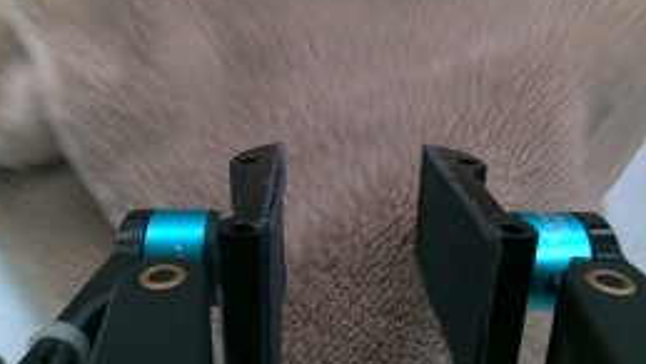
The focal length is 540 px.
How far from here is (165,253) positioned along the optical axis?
8.0 centimetres

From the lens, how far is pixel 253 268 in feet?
0.245

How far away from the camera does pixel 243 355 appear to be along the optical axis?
0.256ft

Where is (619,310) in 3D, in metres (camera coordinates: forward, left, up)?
(0.067, -0.036, -0.016)

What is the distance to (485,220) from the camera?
80 mm

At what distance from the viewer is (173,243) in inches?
3.17

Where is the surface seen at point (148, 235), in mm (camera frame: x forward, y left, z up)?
(80, 26, -8)

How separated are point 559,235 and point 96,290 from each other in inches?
2.63

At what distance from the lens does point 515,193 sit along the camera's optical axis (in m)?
0.145

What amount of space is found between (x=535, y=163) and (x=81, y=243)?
0.385 ft

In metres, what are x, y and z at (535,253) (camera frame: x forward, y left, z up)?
(0.076, -0.029, -0.010)

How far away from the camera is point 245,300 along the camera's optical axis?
0.248 feet

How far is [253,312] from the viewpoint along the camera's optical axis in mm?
76

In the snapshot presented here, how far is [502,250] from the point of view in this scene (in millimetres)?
75

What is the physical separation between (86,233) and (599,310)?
0.106 meters
